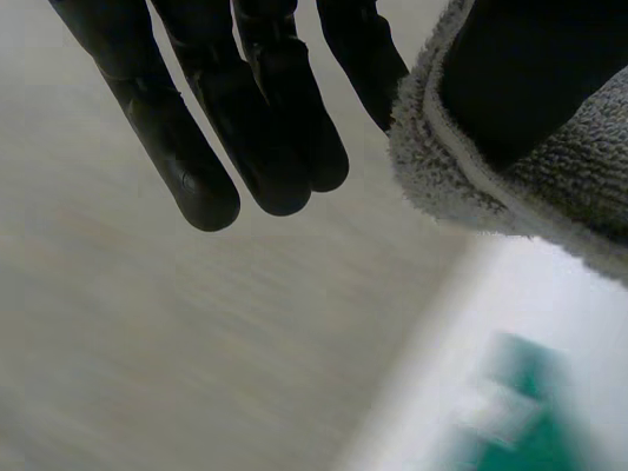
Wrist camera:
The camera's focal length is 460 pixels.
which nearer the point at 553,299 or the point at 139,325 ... The point at 553,299
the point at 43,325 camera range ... 507 mm
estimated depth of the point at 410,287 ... 610 mm
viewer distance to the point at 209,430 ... 542 mm
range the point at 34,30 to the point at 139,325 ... 353 mm
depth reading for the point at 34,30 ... 516 mm
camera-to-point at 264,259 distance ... 566 mm
